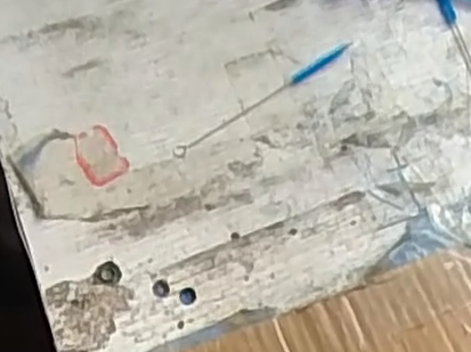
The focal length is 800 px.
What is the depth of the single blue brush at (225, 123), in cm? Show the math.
Opposite edges: (175, 156), (350, 44)
Real size across the line of sight ≈ 12.2 cm
Size in pixels = √((350 - 175)² + (156 - 44)²) = 208 px
Distance from the camera = focal length · real size / size in pixels = 800 · 12.2 / 208 = 46.9 cm
